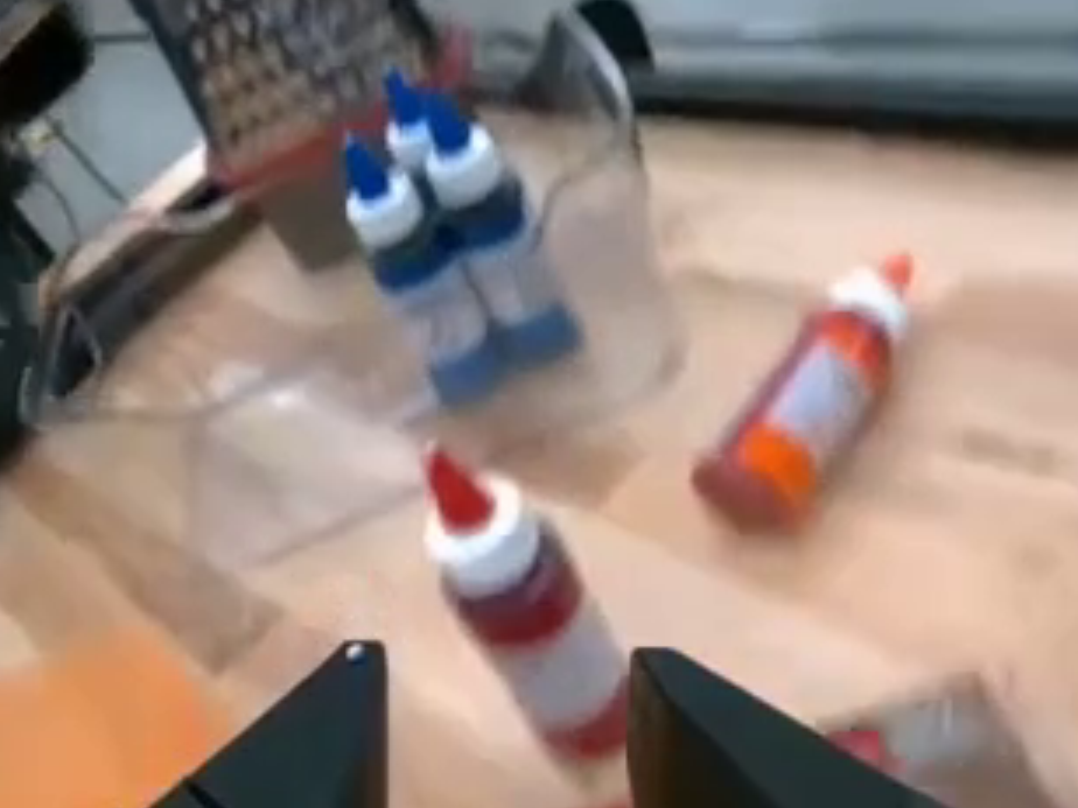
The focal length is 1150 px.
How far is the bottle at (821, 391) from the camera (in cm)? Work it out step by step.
True size ~ 3.4 cm
Opposite edges: (780, 360), (863, 424)
Size in the image = sqrt((863 - 780)**2 + (424 - 360)**2) = 105 px
Distance = focal length * true size / size in the image = 1150 * 3.4 / 105 = 37.2 cm
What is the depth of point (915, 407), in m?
0.389
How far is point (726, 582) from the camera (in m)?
0.374
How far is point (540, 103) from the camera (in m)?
0.656
